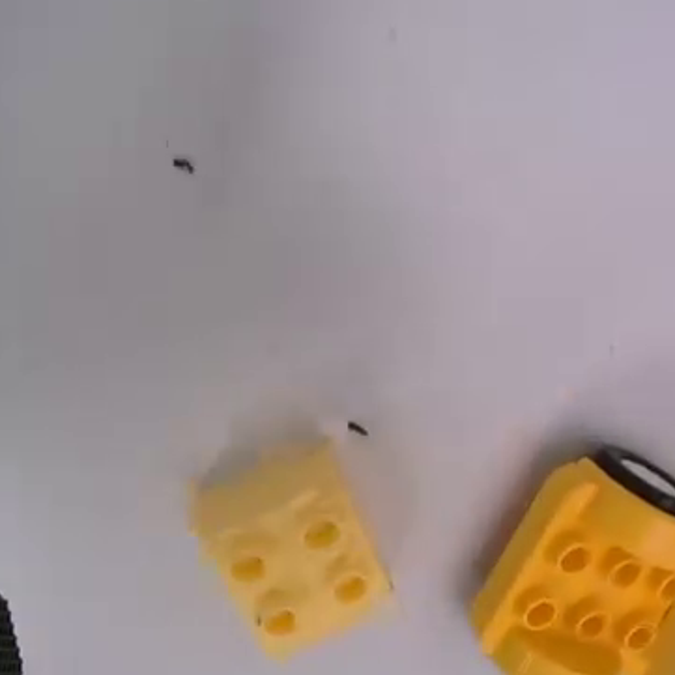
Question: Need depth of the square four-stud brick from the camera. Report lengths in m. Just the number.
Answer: 0.148

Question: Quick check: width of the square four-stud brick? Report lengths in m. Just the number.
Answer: 0.030

